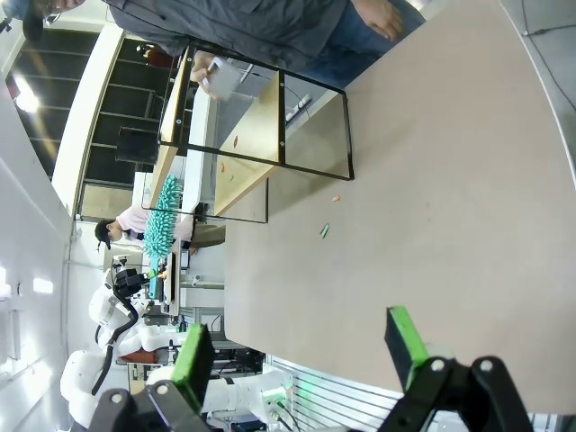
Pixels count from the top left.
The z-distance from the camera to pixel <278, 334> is 82 centimeters.
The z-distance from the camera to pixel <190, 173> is 225 centimeters.
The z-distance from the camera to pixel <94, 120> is 485 centimeters.
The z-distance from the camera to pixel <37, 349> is 304 centimeters.
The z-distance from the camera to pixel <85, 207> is 507 centimeters.
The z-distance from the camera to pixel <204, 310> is 279 centimeters.
